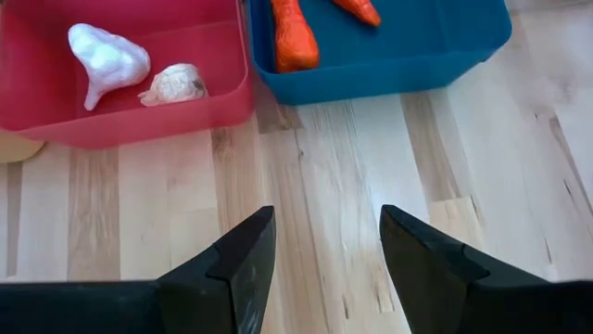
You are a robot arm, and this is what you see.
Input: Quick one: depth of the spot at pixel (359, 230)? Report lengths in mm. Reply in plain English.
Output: Maybe 248 mm.
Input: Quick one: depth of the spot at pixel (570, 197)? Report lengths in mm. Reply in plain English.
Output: Maybe 246 mm.
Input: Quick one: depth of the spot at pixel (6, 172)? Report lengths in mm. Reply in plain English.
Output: Maybe 275 mm.
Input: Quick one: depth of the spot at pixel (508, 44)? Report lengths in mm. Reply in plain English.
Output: Maybe 281 mm.
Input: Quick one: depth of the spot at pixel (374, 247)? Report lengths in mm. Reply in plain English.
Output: Maybe 244 mm.
